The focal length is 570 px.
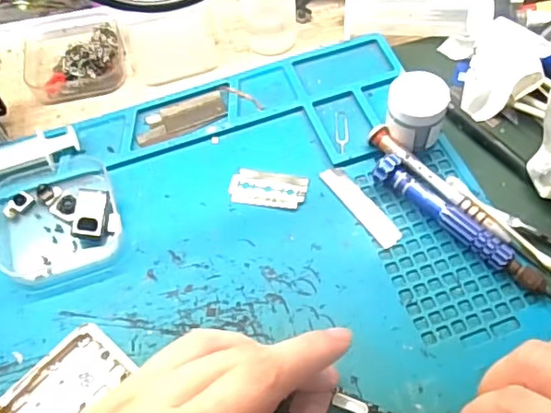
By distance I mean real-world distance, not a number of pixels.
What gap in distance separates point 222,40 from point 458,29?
0.519 feet

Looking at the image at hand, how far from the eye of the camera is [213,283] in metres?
0.29

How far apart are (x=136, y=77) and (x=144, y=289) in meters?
0.16

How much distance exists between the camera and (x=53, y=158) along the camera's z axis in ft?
1.10

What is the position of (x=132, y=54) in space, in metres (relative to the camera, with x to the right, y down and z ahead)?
(-0.096, -0.102, 0.389)

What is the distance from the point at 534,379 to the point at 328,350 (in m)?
0.08

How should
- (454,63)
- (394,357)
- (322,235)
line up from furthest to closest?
1. (454,63)
2. (322,235)
3. (394,357)

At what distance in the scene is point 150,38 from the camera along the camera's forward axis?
15.68 inches

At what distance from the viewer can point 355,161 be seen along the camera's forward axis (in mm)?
327

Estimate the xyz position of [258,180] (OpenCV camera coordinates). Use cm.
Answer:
(-0.9, -1.5, 32.5)

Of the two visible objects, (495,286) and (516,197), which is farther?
(516,197)

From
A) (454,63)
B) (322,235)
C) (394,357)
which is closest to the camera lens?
(394,357)

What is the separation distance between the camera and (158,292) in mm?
293

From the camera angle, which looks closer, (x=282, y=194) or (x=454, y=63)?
(x=282, y=194)

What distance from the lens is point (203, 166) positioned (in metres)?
0.33

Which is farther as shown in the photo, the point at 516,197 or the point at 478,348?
the point at 516,197

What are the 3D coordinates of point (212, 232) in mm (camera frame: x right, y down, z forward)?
(-34, 14, 311)

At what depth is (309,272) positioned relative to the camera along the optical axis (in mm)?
294

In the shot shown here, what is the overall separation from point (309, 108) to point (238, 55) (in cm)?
7.3

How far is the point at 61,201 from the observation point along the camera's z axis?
1.045 feet

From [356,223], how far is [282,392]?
123 mm

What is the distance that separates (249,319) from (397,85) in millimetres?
148

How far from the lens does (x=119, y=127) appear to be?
35.0 centimetres
